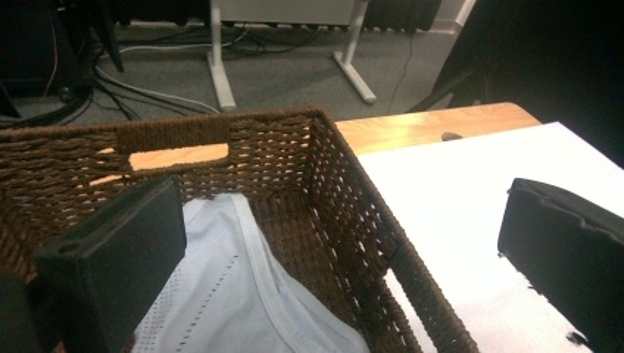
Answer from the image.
Prompt: Estimate the distance between the camera and the point at (255, 191). A rough figure will do.
Response: Looks like 34 centimeters.

Prompt: Guess how far the point at (46, 156) is from the lens. A rough figure will do.
Response: It's roughly 23 centimeters from the lens.

Prompt: Which is further into the scene, the point at (250, 265) or the point at (12, 115)?
Response: Looks like the point at (12, 115).

Prompt: camera distance: the point at (521, 130) less than the point at (19, 37)?
Response: Yes

